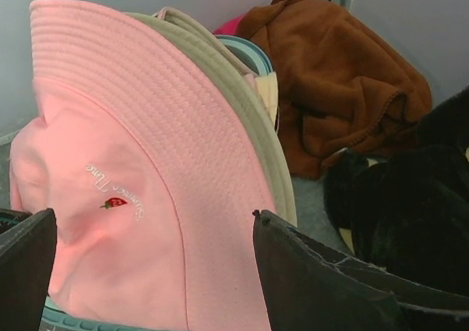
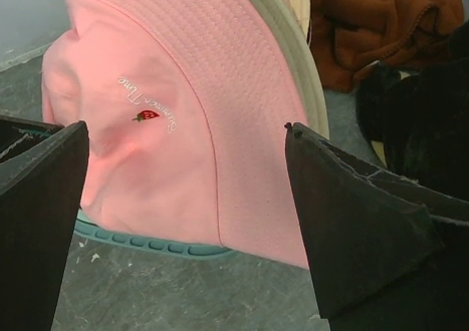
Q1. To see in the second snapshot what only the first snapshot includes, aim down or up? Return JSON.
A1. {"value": "up"}

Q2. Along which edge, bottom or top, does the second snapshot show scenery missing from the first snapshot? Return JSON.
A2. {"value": "bottom"}

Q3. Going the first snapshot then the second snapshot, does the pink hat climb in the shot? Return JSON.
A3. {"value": "yes"}

